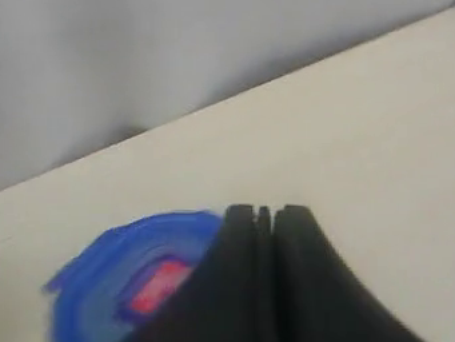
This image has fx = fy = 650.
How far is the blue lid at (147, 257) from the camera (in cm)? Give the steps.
Physical span ≈ 8.0 cm
Opposite edges: (52, 340), (202, 211)
Apparent span = √((202 - 52)² + (340 - 211)²) = 198 px
Distance = focal length × physical span / apparent span = 650 × 8.0 / 198 = 26.3 cm
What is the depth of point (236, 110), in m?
0.666
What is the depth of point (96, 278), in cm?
25.9
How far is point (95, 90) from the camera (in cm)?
58.0
